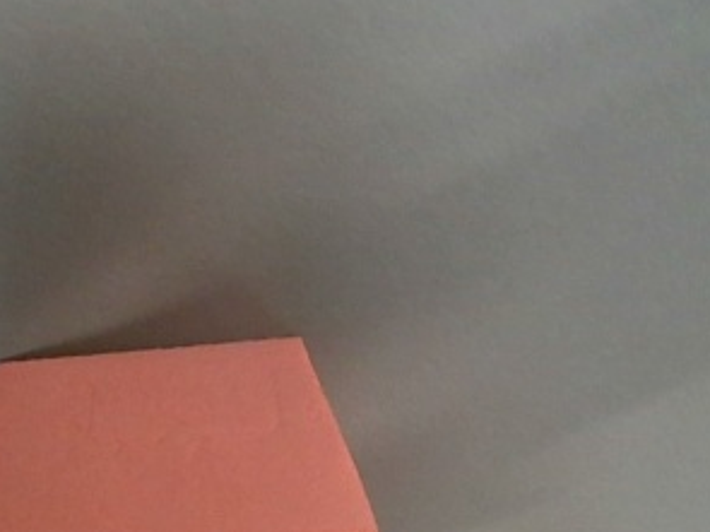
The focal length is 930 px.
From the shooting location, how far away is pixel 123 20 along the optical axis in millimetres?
152

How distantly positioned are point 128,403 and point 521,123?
3.37 inches

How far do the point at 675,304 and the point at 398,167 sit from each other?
0.07 m

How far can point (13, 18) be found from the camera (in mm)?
148

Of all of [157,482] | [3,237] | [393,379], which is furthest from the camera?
[393,379]

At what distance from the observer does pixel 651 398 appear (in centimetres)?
20.2

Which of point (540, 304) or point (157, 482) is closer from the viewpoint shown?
point (157, 482)

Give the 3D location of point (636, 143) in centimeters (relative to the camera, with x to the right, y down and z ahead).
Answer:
(5.1, -2.2, 18.0)

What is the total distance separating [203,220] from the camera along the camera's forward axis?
16.7 centimetres

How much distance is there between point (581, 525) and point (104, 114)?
0.14 meters

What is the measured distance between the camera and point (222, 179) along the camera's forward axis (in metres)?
0.17

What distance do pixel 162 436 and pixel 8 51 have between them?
0.225 ft

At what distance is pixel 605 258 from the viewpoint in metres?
0.19

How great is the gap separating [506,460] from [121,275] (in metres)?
0.09

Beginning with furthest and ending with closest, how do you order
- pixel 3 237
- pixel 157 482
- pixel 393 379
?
1. pixel 393 379
2. pixel 3 237
3. pixel 157 482

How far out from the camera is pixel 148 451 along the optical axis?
141 mm

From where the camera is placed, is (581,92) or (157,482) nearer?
(157,482)

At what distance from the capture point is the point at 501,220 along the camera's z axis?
0.18m

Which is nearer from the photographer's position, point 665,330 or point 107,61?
point 107,61

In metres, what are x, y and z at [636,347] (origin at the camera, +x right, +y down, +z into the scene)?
(0.056, 0.017, 0.197)

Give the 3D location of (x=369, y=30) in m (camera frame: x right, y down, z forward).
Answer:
(0.002, -0.040, 0.162)

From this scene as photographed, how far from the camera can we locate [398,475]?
19.7 centimetres

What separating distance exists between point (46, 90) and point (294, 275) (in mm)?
56
